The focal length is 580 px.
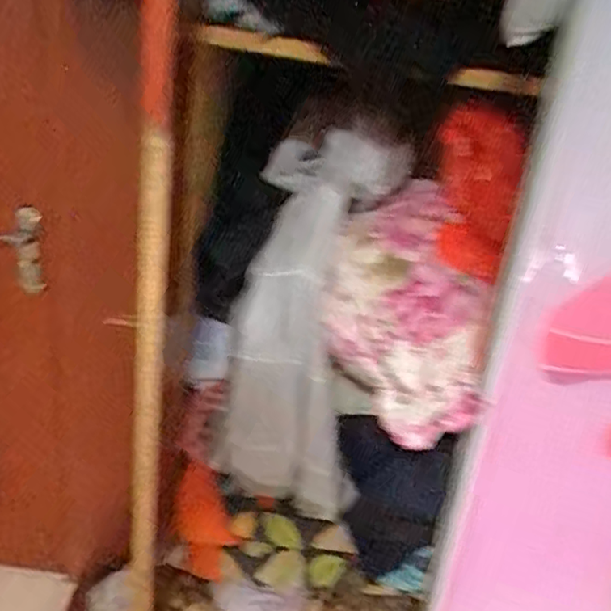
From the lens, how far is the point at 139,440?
0.66m

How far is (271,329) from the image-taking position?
2.225 feet

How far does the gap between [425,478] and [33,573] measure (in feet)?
3.97

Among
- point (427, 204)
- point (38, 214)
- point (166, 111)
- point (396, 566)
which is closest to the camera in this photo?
point (166, 111)

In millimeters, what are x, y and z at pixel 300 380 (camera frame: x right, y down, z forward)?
(-6, 86, 663)

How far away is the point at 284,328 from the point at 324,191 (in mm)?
181

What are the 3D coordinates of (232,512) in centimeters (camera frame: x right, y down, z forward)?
(-10.1, 28.6, 79.7)

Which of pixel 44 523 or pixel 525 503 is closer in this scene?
pixel 525 503

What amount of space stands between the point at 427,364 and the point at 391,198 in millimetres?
196

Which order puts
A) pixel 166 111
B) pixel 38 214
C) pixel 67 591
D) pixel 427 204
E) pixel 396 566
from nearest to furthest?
1. pixel 166 111
2. pixel 427 204
3. pixel 396 566
4. pixel 38 214
5. pixel 67 591

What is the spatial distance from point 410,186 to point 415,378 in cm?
24.6

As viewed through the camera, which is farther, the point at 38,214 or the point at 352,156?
the point at 38,214

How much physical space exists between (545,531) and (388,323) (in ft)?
1.13

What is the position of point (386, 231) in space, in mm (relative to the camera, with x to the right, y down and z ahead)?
(88, -80, 626)

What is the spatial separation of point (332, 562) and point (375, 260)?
428 millimetres

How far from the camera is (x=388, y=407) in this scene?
0.58m

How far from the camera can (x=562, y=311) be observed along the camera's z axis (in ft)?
1.86

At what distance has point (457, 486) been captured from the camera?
2.101ft

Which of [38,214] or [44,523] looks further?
[44,523]

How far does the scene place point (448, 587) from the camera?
0.75 m

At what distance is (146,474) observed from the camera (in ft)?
2.21

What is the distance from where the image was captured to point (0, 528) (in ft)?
4.74

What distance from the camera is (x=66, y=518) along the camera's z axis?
4.762 ft
